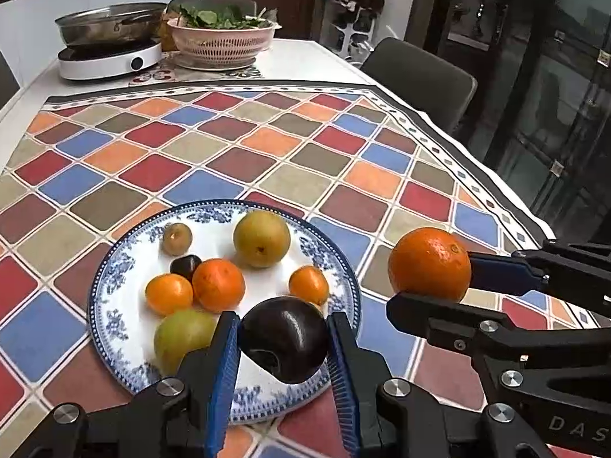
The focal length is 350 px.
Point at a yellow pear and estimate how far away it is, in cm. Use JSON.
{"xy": [261, 239], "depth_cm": 28.3}
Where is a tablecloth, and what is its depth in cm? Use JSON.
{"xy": [195, 147], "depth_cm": 45.4}
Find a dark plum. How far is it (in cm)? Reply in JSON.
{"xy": [284, 339], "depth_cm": 10.5}
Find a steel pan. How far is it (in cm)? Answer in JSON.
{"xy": [109, 36], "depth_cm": 57.3}
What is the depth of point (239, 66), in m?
0.720
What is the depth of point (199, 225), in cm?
32.9
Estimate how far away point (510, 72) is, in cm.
120.9
